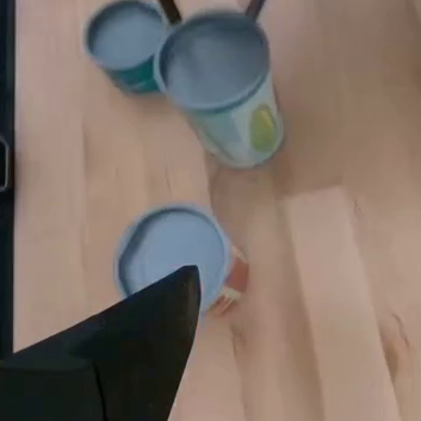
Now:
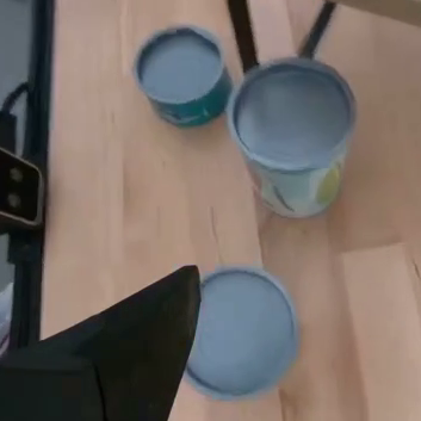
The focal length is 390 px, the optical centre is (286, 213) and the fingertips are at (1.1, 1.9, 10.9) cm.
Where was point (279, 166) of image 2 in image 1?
[201, 106]
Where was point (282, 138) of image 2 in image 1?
[208, 85]
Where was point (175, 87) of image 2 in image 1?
[124, 53]
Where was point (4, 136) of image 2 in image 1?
out of view
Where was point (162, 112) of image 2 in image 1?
[116, 81]
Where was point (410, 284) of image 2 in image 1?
[350, 222]
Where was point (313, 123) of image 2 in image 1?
[235, 67]
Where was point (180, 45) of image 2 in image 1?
[128, 16]
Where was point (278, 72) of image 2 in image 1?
[198, 25]
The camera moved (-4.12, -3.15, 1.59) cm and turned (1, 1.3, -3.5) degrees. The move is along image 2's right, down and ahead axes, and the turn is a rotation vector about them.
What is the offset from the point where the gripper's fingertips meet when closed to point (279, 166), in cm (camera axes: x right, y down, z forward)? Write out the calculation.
Match in image 1: (201, 106)
Lens distortion: small
With the camera's turn undone = (201, 106) rotated by (-1, -1.3, 3.5) degrees = (199, 108)
Shift in x = 199 - 279 = -80 px
Pixels from centre = 199 - 286 = -87 px
Depth = (focal length * move right - pixels from centre * move ahead) / shift = (390 * (-4.12) - (-87) * 1.59) / (-80) = (-1606.8 - (-138.33)) / (-80) = -1468.47 / (-80) = 18.4 cm
Right of the camera = (x - centre x) * depth / focal length = (279 - 286) * 18.4 / 390 = -0.3 cm
Down from the camera = (y - centre y) * depth / focal length = (166 - 213) * 18.4 / 390 = -2.2 cm
From the fingertips = (right, down, depth) - fingertips = (-0.3, -2.2, 18.4) - (1.1, 1.9, 10.9) = (-1.4, -4.1, 7.5) cm
Would the fingertips close on that exact spot? no
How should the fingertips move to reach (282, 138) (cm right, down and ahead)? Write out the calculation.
Match in image 1: (208, 85)
Lens distortion: small
With the camera's turn undone = (208, 85) rotated by (-1, -1.3, 3.5) degrees = (207, 87)
Shift in x = 207 - 282 = -75 px
Pixels from centre = 207 - 286 = -79 px
Depth = (focal length * move right - pixels from centre * move ahead) / shift = (390 * (-4.12) - (-79) * 1.59) / (-75) = (-1606.8 - (-125.61)) / (-75) = -1481.19 / (-75) = 19.7 cm
Right of the camera = (x - centre x) * depth / focal length = (282 - 286) * 19.7 / 390 = -0.2 cm
Down from the camera = (y - centre y) * depth / focal length = (138 - 213) * 19.7 / 390 = -3.8 cm
From the fingertips = (right, down, depth) - fingertips = (-0.2, -3.8, 19.7) - (1.1, 1.9, 10.9) = (-1.3, -5.7, 8.8) cm
Would the fingertips close on that exact spot? no
